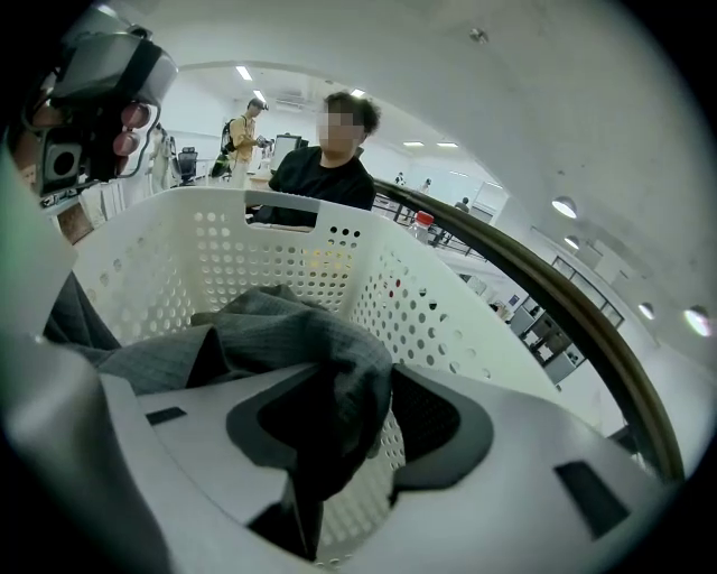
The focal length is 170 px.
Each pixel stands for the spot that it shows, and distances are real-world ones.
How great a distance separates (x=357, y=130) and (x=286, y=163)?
36.3 centimetres

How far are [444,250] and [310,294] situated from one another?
4.19m

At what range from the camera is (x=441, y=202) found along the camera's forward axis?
20.37 inches

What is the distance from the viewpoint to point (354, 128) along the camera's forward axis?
20.62 inches

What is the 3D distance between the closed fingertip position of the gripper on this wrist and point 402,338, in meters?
0.08

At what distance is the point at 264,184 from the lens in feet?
4.41

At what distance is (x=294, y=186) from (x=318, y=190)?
0.13 meters

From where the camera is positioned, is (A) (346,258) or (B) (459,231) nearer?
(A) (346,258)

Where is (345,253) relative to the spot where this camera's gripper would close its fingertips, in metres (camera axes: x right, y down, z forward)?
(-0.010, -0.091, 0.107)

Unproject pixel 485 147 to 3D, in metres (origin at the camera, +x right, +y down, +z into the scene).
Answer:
(2.193, -2.351, 2.007)

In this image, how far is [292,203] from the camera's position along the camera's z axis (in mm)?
163

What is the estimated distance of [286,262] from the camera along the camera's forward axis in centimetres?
19.2

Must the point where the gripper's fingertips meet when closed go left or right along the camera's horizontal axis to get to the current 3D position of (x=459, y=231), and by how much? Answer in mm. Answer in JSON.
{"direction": "right", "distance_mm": 308}

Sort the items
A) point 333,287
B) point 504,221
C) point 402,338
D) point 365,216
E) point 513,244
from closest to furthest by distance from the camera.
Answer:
point 402,338, point 365,216, point 333,287, point 513,244, point 504,221

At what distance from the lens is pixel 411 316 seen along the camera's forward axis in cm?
15.9

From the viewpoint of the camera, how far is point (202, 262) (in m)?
0.16

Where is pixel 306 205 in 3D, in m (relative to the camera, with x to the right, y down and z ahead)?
(-0.056, -0.084, 0.169)

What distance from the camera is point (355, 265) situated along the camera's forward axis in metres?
0.22

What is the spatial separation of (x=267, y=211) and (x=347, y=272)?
72.1 centimetres

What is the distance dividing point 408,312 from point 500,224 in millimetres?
5255

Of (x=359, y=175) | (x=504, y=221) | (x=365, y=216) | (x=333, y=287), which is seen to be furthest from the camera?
(x=504, y=221)

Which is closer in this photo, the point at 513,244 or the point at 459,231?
the point at 513,244

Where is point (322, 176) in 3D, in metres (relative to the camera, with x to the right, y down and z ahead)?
(-0.152, -0.446, 0.626)

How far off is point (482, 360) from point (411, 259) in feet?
0.35

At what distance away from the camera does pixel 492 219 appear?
3.62 meters

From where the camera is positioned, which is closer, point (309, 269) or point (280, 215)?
point (309, 269)
